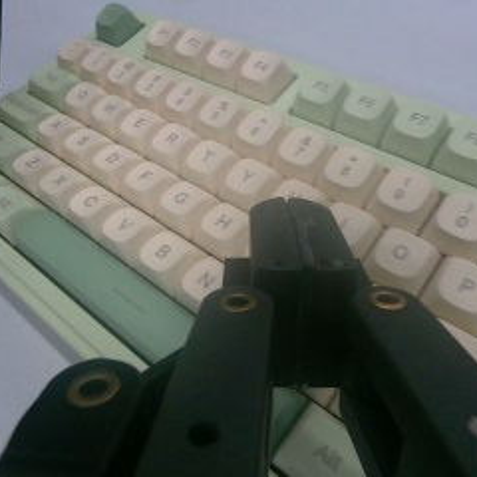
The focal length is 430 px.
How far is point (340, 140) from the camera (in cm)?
15.5
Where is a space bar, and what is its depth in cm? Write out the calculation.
Pixel: (150, 322)
Edge pixels: (82, 305), (116, 261)
Span in the image = √((116 − 82)² + (305 − 261)²) = 56 px
Physical span ≈ 1.7 cm
Depth = focal length × physical span / span in the image = 430 × 1.7 / 56 = 13.1 cm
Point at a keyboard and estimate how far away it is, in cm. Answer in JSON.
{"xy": [94, 185], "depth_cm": 15.9}
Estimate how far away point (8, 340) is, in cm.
15.7
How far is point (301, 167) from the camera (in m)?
0.14
